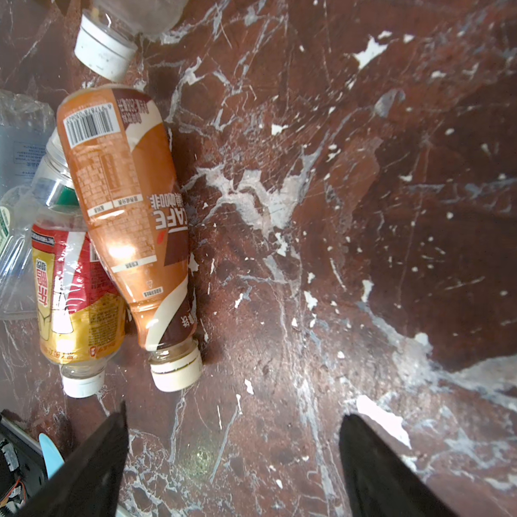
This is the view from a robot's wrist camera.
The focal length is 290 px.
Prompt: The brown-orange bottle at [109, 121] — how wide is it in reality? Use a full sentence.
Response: Edge to edge, the brown-orange bottle at [109, 121] spans 5.2 centimetres.

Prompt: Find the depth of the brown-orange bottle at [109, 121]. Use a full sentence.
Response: The camera sees the brown-orange bottle at [109, 121] at a depth of 14.8 centimetres.

